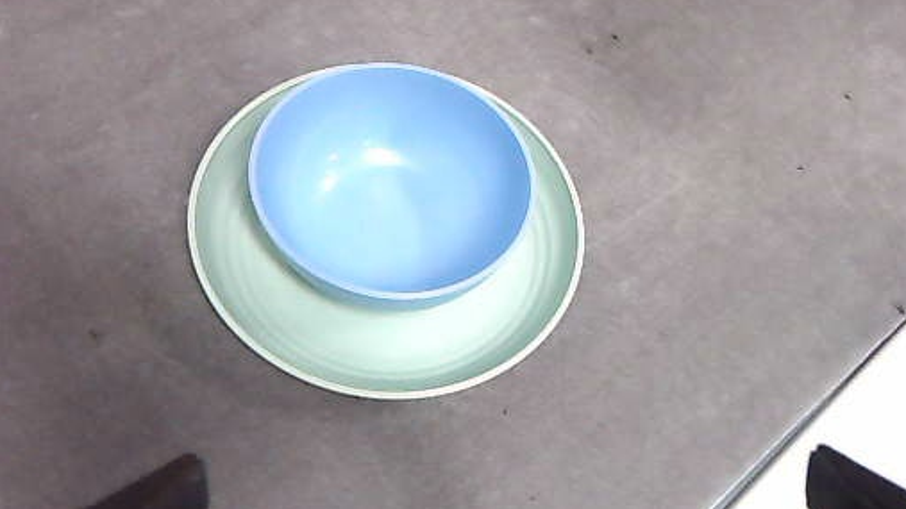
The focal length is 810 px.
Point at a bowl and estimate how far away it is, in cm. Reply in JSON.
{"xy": [392, 179], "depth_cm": 44.6}
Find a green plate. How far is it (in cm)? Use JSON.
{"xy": [351, 349], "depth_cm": 39.6}
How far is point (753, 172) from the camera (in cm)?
50.9
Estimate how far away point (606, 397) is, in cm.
41.9
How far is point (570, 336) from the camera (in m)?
0.432
